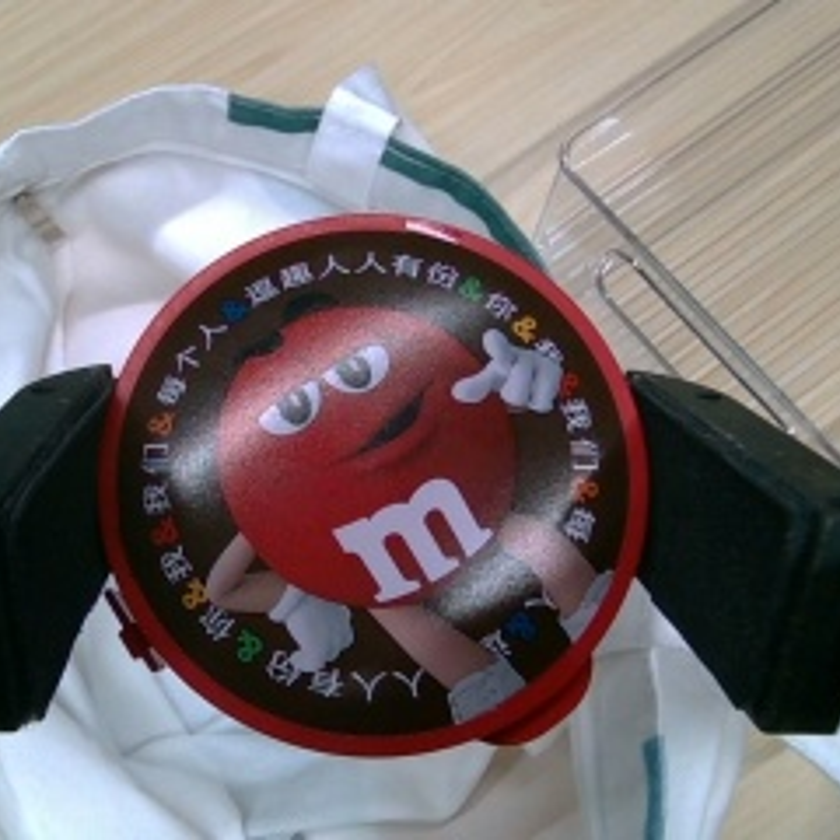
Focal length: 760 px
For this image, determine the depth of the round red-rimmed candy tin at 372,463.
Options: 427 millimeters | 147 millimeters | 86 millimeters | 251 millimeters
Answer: 86 millimeters
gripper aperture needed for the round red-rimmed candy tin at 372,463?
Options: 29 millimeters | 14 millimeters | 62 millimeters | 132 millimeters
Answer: 62 millimeters
